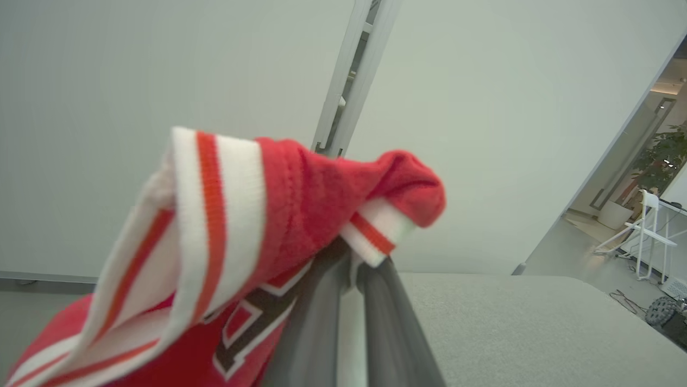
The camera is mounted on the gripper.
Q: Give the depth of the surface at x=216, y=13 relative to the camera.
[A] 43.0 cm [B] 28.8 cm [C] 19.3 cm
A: [A]
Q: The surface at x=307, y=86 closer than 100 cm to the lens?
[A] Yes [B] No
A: [A]
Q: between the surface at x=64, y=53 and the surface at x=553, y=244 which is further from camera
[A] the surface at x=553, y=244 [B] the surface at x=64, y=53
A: [A]
